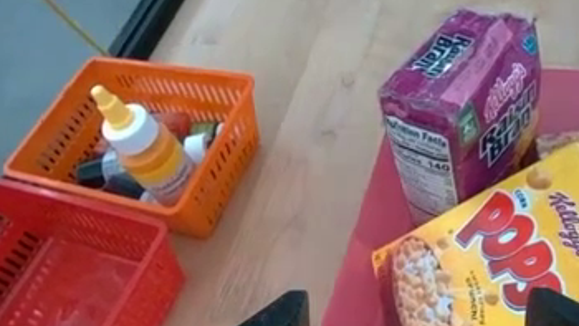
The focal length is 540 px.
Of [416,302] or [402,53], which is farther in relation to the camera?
[402,53]

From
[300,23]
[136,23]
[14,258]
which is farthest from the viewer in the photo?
[136,23]

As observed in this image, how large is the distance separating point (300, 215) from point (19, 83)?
2.036 meters

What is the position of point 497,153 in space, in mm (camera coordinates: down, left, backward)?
(-5, -100, -249)

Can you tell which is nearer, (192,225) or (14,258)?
(192,225)

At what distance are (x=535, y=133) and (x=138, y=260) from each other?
0.265 m

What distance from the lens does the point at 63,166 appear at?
16.67 inches

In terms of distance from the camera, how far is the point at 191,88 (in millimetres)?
409

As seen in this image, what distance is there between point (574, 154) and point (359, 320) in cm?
12.9

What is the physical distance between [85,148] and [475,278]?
32.1 centimetres

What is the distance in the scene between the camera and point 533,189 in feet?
0.753

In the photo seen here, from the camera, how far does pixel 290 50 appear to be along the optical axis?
467 mm

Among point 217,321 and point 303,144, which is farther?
point 303,144

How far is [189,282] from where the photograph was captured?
14.08 inches

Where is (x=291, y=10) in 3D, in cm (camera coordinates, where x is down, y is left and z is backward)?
(-13.6, -0.4, -50.0)

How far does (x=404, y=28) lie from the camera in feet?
1.444

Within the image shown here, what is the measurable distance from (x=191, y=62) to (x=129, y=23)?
3.16 inches

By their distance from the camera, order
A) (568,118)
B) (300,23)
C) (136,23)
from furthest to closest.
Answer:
(136,23) → (300,23) → (568,118)

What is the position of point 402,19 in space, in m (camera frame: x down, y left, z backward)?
(-0.119, -0.095, -0.448)

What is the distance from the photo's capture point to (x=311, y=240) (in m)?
0.347

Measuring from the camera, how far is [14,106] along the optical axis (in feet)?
6.710

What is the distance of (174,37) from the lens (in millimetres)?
528

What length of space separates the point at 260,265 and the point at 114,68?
195 mm
